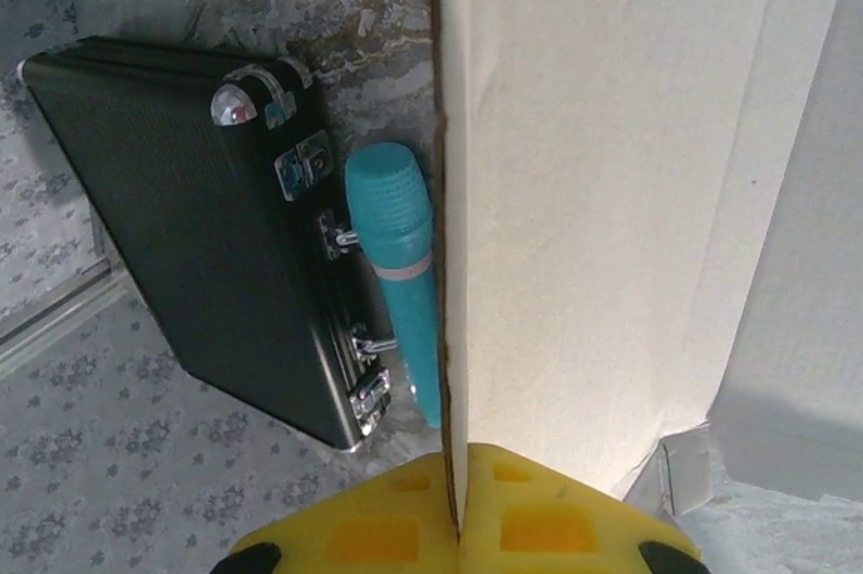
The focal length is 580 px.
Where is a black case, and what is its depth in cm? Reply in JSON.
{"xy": [201, 155], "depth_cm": 30.9}
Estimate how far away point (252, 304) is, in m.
0.38
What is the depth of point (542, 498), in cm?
7.4
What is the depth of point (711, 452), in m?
0.25
